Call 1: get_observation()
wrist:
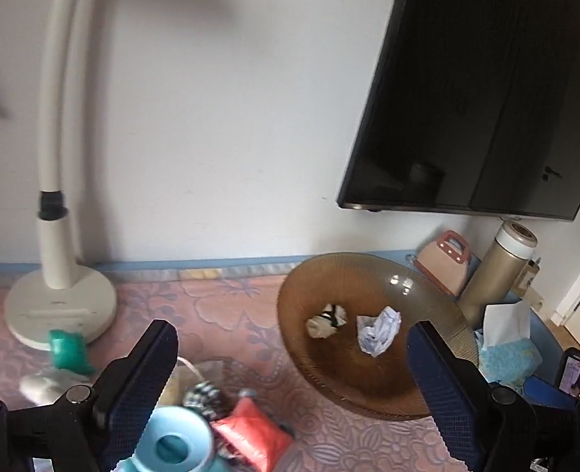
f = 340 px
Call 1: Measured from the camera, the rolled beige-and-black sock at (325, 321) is 42.3 cm away.
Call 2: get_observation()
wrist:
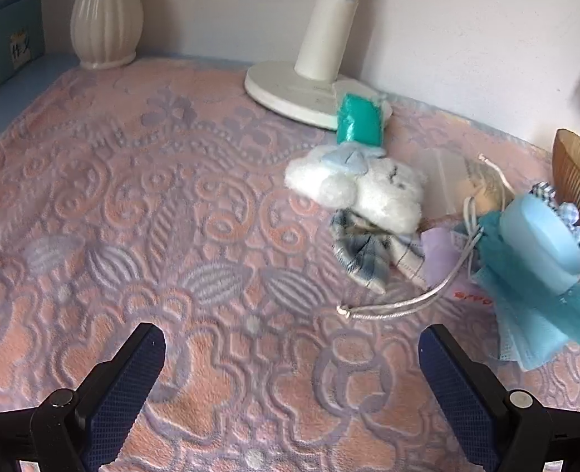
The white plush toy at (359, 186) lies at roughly 20.4 cm from the camera.
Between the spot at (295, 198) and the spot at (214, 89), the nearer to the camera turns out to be the spot at (295, 198).
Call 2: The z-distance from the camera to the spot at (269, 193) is 23.0 cm.
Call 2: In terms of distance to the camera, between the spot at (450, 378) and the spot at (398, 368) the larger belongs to the spot at (398, 368).
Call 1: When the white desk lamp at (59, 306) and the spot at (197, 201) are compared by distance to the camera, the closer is the white desk lamp at (59, 306).
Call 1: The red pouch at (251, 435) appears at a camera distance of 23.5 cm.
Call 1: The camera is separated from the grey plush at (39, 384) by 22.4 cm.
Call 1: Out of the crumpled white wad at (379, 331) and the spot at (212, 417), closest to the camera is the spot at (212, 417).
